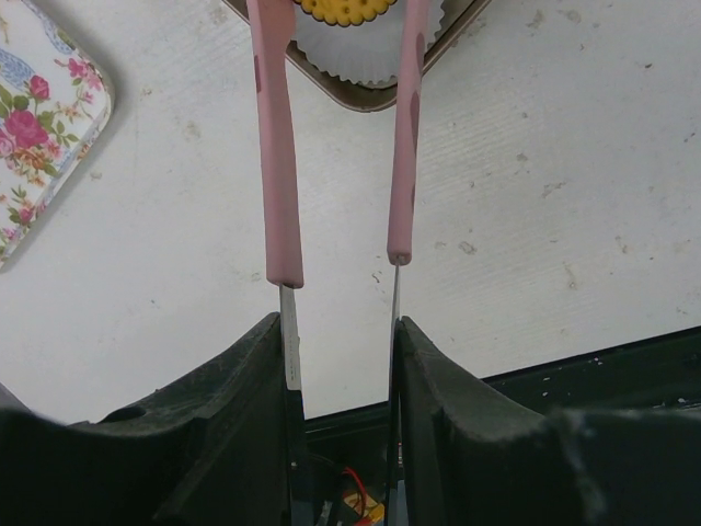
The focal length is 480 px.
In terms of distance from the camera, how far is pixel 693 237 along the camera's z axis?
0.270 metres

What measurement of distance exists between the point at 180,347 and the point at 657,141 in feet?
1.144

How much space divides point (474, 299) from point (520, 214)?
66 millimetres

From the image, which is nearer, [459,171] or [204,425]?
[204,425]

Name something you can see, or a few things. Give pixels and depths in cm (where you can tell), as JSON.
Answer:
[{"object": "orange cookie", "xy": [345, 10]}, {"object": "box", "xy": [379, 101], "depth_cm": 21.1}]

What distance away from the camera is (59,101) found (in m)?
0.279

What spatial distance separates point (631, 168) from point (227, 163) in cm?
23.1

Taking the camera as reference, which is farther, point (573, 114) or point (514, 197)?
point (514, 197)

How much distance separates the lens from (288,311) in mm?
151

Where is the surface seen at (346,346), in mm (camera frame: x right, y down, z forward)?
(-3, 62, 350)

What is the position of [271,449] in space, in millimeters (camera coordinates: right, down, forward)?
(-18, 43, 109)

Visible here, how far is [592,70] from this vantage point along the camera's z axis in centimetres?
23.5

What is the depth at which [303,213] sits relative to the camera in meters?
0.299

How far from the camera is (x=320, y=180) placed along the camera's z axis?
0.937 ft

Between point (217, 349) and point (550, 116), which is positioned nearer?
point (550, 116)

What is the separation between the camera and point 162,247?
32.7 centimetres

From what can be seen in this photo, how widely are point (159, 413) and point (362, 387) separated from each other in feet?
1.012

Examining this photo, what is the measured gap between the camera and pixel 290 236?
15.8cm
